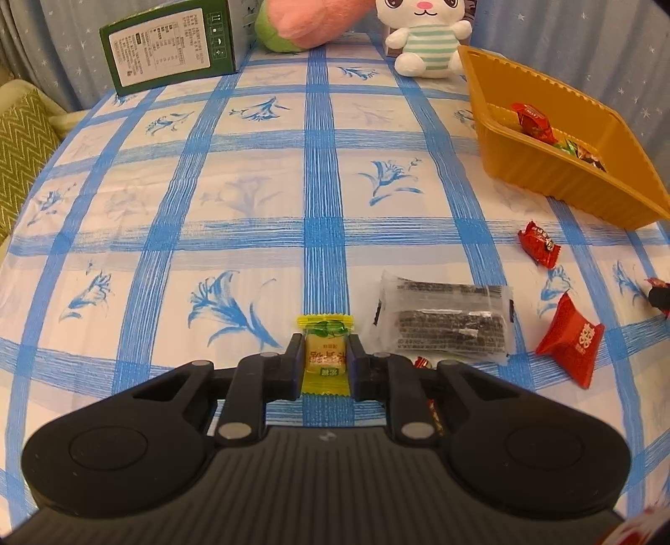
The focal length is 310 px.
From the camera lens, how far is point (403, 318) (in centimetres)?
16.3

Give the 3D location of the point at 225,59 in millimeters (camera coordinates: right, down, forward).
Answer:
(-141, -284, 348)

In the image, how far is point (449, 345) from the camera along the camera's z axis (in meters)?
0.159

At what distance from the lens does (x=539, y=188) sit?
240 mm

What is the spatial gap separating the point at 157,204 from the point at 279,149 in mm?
118

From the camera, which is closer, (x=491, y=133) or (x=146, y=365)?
(x=146, y=365)

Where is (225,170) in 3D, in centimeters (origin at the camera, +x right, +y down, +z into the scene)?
(-8.8, -8.2, 25.2)

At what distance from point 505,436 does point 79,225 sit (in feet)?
1.062

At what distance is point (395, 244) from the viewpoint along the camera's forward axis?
8.41 inches

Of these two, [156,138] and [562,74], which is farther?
[562,74]

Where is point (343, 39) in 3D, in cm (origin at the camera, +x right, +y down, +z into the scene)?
(3.0, -41.1, 46.1)

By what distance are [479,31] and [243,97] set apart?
602mm

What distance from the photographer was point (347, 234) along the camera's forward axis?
0.712ft

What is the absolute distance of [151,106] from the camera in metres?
0.327

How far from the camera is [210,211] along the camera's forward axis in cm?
22.7

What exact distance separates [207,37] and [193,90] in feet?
0.260

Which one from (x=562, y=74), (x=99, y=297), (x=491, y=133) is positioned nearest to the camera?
(x=99, y=297)

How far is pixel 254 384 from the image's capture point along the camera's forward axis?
0.262ft

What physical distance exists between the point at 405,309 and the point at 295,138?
19.5 cm

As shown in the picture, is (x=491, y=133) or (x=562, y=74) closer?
(x=491, y=133)

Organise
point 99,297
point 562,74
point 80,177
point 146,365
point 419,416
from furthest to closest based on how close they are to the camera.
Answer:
point 562,74 > point 80,177 > point 99,297 > point 146,365 > point 419,416

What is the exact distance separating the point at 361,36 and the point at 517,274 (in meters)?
0.528

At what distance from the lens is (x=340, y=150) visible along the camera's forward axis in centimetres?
26.7
